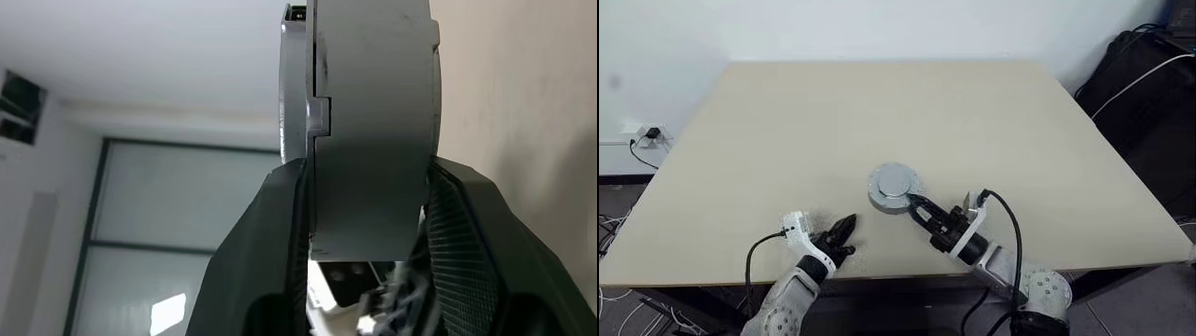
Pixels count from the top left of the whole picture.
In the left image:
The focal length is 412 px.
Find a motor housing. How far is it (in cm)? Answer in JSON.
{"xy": [373, 82], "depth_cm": 8.8}
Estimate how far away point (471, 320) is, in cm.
6.9
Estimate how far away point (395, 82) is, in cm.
8.8
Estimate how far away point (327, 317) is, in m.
0.225
